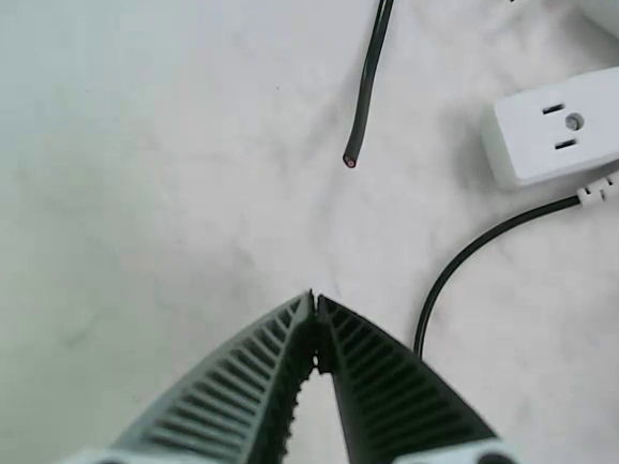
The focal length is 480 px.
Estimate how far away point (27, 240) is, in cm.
20.0
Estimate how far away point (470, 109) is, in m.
0.177
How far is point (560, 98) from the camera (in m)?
0.154
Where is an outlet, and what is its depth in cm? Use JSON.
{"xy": [546, 133], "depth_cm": 15.3}
